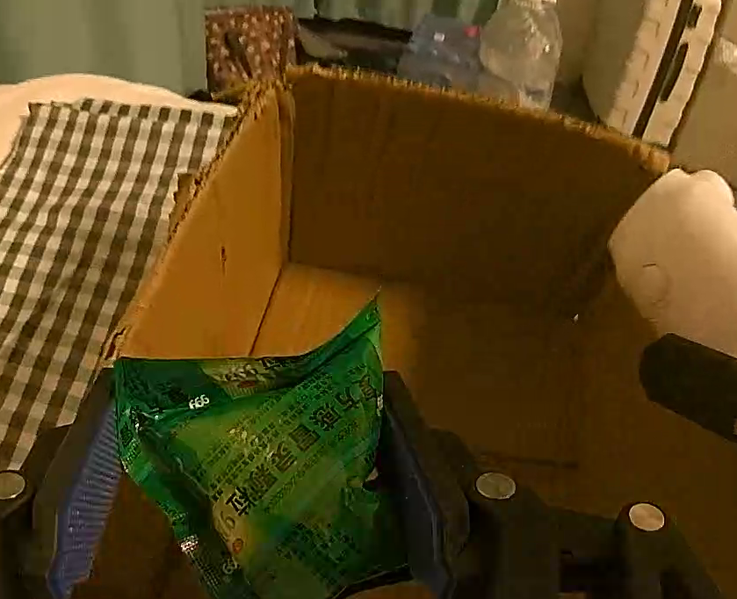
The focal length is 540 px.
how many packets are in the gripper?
There is one packet in the gripper.
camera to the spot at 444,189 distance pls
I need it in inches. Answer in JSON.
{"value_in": 10.3}
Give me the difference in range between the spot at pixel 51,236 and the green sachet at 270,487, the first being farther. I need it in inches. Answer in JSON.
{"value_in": 8.6}
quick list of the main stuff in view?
green packet, gripper jaws, open cardboard box, checkered cloth, clear plastic bottle
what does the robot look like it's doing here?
It looks to be moving a packet into or out of an open box.
